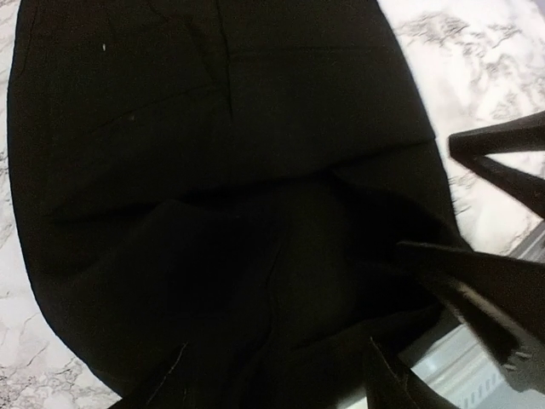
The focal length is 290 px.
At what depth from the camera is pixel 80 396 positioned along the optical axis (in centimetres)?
12.4

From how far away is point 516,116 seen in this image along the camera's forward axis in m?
0.207

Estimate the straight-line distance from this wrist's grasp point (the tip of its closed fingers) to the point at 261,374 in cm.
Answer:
5.8

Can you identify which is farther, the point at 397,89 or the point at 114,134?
the point at 397,89

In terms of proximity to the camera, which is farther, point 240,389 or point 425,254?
point 240,389

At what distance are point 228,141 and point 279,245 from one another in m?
0.058

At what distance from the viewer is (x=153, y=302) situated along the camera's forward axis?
126 mm

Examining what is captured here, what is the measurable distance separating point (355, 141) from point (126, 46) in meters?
0.145

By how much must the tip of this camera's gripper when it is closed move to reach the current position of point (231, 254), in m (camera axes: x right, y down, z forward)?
(-0.024, -0.032, 0.044)

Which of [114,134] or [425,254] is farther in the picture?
[114,134]

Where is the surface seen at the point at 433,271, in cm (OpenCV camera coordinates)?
(5.5, 2.2, 9.0)

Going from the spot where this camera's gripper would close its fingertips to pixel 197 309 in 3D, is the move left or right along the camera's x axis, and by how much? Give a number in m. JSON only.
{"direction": "left", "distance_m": 0.041}

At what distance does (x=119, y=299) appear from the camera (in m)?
0.121

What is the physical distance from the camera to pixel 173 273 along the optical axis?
0.128 m

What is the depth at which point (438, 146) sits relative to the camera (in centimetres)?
18.0

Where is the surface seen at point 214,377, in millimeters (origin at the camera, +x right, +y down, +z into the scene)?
(-34, 88, 132)

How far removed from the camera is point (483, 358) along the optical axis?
0.621 ft

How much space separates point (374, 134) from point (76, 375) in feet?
0.767

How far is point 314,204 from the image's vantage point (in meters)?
0.150

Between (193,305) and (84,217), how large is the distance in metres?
0.072

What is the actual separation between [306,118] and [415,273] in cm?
9.7

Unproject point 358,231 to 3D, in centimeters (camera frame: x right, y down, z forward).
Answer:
(4.4, 1.2, 15.4)

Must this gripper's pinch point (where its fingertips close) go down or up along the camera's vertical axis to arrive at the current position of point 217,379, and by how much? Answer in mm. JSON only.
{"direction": "down", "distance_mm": 37}

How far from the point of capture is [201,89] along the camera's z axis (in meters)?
0.139

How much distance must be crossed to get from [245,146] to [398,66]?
122mm
